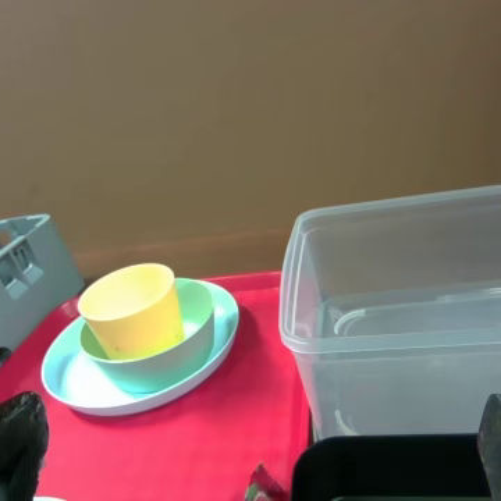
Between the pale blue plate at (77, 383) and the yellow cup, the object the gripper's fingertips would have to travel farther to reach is the pale blue plate.
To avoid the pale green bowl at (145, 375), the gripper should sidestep right.
